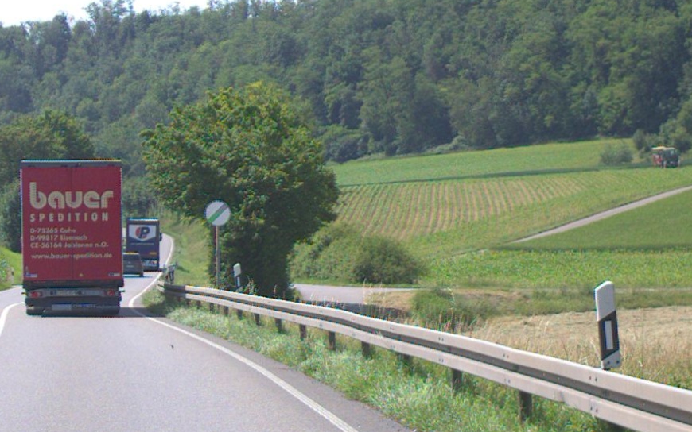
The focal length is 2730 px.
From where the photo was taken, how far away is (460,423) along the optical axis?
22.6 metres

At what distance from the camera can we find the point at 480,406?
76.0 ft

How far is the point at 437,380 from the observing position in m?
27.1

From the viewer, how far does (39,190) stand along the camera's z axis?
67658 mm

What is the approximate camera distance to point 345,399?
28.2 meters

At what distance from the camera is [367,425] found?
79.0ft

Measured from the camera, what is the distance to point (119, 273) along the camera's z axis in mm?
68015
